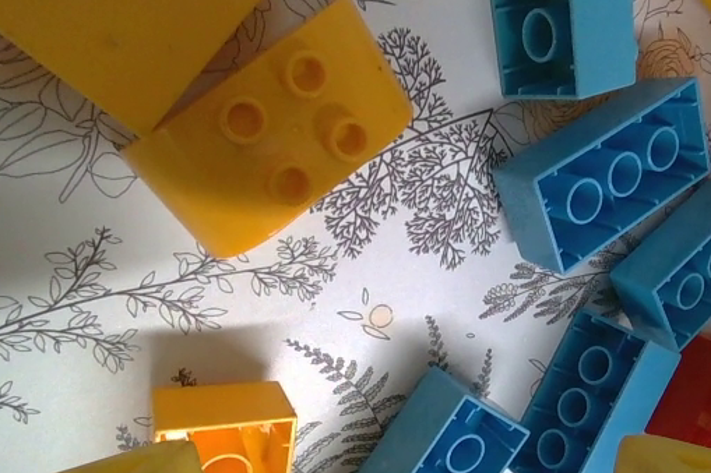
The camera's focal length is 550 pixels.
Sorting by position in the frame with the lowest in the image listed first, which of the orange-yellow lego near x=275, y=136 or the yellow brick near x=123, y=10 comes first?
the orange-yellow lego
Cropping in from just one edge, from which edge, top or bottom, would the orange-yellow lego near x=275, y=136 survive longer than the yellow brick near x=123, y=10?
top
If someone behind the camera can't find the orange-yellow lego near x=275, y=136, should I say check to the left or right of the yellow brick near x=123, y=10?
right
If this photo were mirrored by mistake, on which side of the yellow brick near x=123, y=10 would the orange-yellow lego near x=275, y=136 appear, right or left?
left
